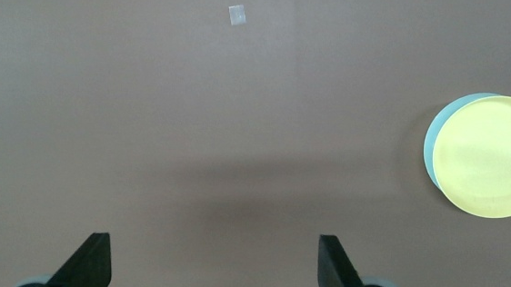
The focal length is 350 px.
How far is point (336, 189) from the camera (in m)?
0.582
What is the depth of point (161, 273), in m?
0.618
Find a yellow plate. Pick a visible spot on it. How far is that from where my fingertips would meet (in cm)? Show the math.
Where the fingertips would meet: at (215, 242), depth ≈ 16.4 cm
Yellow plate: at (480, 143), depth ≈ 55.6 cm
Forward = object depth − fingertip depth = 55.6 − 16.4 = 39.2 cm
Right of the fingertips ≈ 39.7 cm
Down from the fingertips ≈ -0.7 cm
Total distance = √(forward² + right² + down²) = √(39.2² + 39.7² + (-0.7)²) = 55.8 cm
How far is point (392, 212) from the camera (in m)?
0.580
